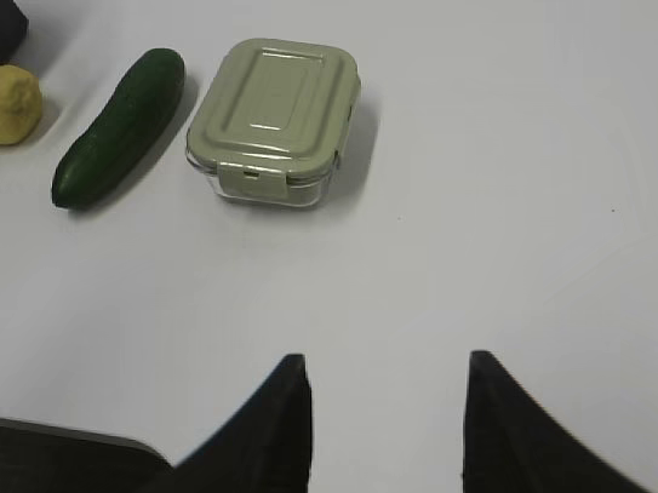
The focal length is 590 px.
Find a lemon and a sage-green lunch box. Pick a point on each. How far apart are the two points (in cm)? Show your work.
Lemon: at (19, 91), depth ≈ 45.1 cm
Sage-green lunch box: at (268, 132), depth ≈ 40.5 cm
Gap across the image ≈ 20.0 cm
Depth gap = 45.1 − 40.5 = 4.6 cm
Straight-line distance = √(gap across the image² + depth gap²) = √(20.0² + 4.6²) = 20.5 cm
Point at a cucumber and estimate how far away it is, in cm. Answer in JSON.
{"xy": [138, 112], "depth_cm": 44.4}
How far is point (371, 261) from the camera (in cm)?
41.5
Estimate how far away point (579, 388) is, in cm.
36.7
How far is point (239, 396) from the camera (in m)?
0.357
